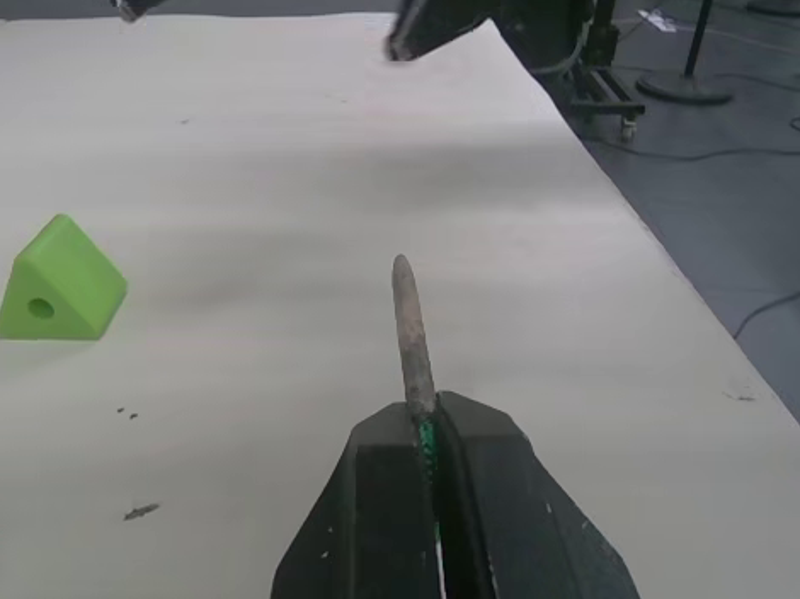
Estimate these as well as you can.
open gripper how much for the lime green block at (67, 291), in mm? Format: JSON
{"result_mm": 31}

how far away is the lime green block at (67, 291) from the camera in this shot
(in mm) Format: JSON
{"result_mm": 197}

